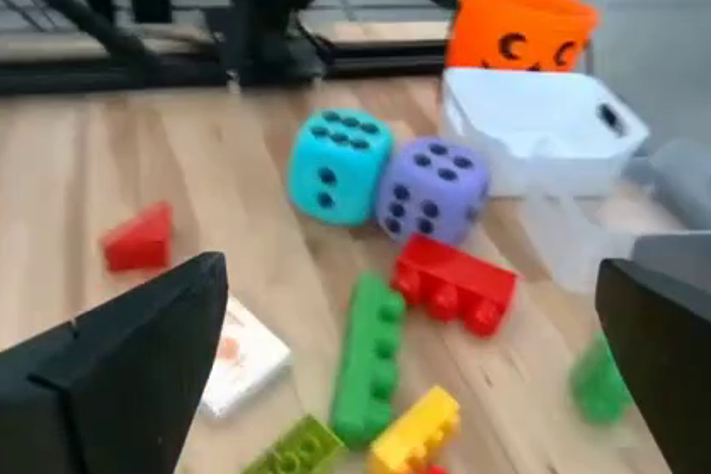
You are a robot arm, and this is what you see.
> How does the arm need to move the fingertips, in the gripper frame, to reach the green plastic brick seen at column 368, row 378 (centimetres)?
Left by 0.7cm, then down by 19.4cm, then forward by 20.2cm.
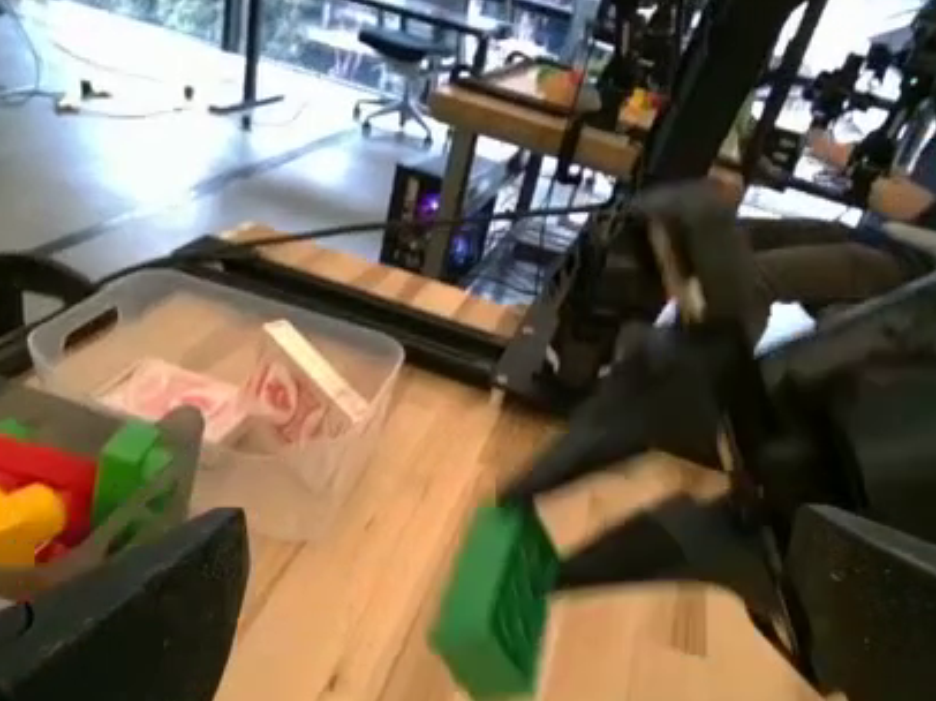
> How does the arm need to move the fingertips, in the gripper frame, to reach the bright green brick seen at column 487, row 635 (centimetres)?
Left by 0.4cm, then down by 7.7cm, then forward by 8.2cm.
